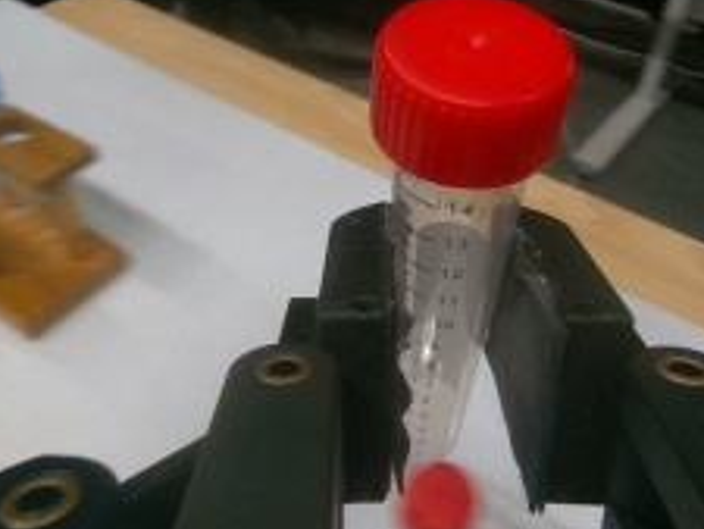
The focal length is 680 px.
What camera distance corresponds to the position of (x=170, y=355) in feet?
1.17

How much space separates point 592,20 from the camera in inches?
77.13

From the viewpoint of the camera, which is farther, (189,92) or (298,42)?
(298,42)

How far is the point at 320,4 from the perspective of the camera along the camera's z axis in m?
1.58

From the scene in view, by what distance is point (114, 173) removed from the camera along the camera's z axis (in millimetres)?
459

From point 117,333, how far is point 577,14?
196.1 cm

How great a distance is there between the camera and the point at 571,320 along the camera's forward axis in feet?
0.23

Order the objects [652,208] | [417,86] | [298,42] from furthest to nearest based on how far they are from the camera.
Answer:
[298,42] > [652,208] > [417,86]

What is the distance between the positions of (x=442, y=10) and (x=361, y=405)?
0.04m

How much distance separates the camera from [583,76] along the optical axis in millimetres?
1753

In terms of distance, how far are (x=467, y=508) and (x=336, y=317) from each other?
0.384ft

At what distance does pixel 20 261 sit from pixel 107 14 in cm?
37.6

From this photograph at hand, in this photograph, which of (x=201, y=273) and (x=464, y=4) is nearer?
(x=464, y=4)

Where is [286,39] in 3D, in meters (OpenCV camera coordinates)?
(-0.159, -0.549, 1.633)

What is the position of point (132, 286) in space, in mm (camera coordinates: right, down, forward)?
(-123, 12, 390)

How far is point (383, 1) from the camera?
1.56 meters

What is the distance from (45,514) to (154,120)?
48.1cm

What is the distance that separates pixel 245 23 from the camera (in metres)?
1.63

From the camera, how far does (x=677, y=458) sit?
5.7cm

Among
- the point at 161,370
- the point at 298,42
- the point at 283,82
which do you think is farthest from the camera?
the point at 298,42

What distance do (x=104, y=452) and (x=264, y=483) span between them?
294mm

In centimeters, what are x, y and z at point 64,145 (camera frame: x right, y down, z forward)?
(-14.2, -5.9, 33.7)

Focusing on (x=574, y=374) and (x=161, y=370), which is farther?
(x=161, y=370)
